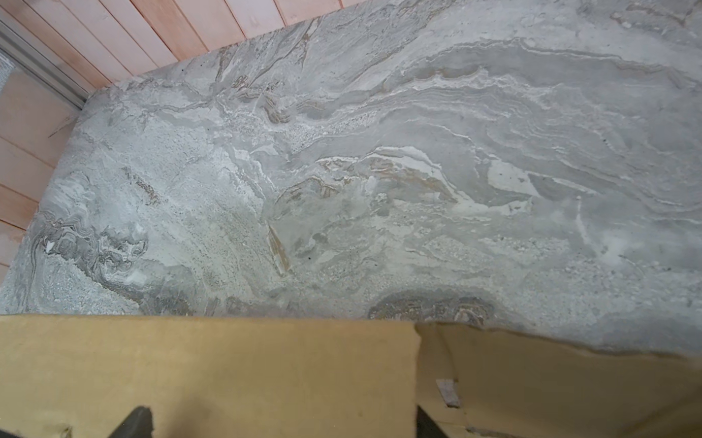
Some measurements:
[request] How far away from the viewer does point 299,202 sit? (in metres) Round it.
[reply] approximately 0.32 metres
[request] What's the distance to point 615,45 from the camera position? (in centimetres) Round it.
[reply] approximately 29 centimetres
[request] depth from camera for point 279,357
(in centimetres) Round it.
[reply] approximately 9 centimetres
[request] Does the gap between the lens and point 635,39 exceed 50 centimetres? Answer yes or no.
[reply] no
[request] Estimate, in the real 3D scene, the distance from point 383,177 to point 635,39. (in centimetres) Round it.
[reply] approximately 18 centimetres
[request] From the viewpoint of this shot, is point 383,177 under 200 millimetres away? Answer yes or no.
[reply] no
